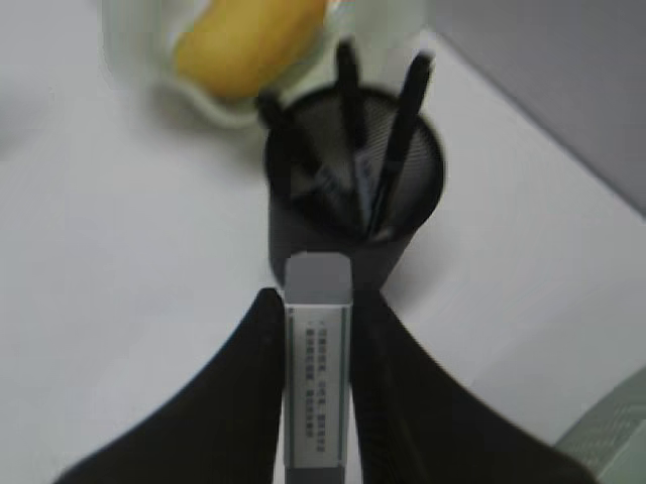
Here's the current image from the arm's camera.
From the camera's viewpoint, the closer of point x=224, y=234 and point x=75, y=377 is point x=75, y=377.
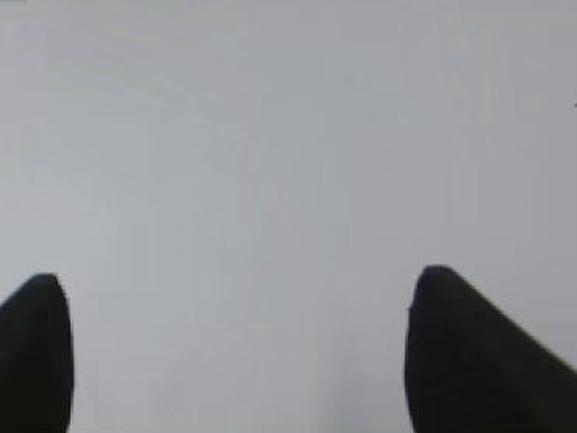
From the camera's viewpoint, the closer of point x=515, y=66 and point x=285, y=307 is point x=285, y=307.
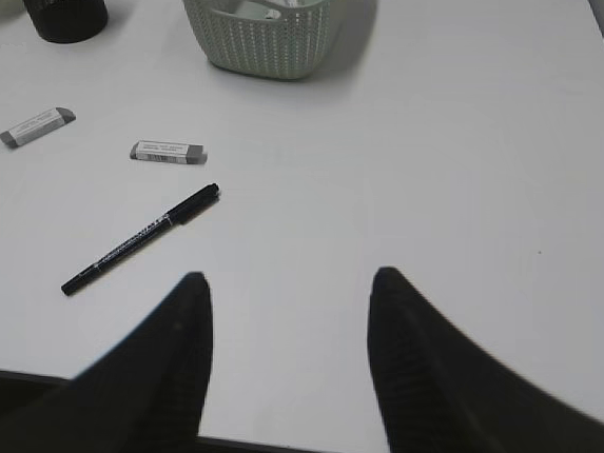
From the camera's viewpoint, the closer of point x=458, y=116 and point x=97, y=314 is point x=97, y=314.
